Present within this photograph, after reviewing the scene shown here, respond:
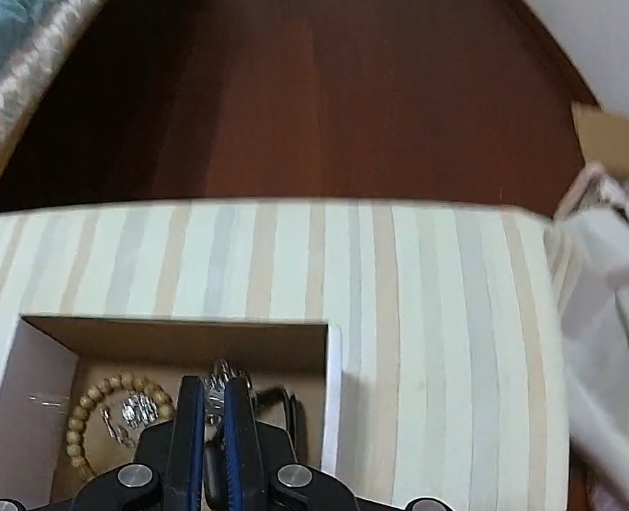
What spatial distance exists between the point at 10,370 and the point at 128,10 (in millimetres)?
1767

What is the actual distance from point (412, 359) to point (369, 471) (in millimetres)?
71

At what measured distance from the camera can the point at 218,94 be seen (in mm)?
1094

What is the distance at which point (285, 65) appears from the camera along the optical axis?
114.2 centimetres

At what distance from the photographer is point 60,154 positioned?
103.1 centimetres

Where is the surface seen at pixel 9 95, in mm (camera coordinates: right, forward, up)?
(-441, 505, 255)

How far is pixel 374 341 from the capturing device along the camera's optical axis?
26.2 centimetres

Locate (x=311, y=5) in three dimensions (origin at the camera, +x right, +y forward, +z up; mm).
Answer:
(33, 1326, 855)

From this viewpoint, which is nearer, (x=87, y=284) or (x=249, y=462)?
(x=249, y=462)

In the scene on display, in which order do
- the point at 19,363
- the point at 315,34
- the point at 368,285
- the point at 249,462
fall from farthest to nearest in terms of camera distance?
the point at 315,34 > the point at 368,285 > the point at 19,363 > the point at 249,462

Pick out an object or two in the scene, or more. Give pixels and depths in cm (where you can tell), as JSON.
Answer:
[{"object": "thin silver chain", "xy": [216, 399]}, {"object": "wooden bead bracelet", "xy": [93, 402]}, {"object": "open cardboard box", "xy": [25, 364], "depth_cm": 20.4}]

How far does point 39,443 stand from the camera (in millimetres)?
209

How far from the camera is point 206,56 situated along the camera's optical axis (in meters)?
1.204

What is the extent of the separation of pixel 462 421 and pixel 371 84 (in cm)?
99.6

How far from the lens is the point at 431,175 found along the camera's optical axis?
2.979 ft

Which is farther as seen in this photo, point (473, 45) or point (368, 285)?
point (473, 45)

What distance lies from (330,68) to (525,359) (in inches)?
41.04

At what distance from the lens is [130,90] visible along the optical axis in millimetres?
1150
